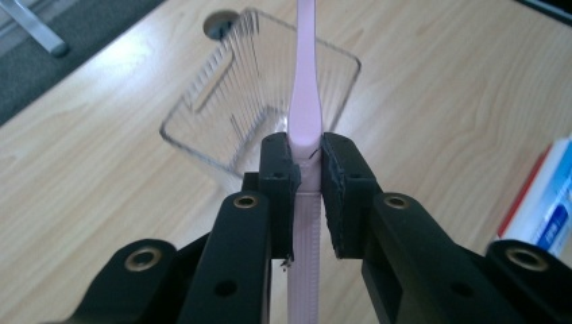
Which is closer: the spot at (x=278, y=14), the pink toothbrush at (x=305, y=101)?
The pink toothbrush at (x=305, y=101)

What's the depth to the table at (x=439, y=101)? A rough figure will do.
31 cm

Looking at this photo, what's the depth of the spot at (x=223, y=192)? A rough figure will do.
27 cm

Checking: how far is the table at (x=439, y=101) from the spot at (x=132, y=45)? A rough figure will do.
35 cm

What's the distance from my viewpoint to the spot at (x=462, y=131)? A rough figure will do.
29 cm

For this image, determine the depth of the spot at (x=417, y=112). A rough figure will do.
30 cm

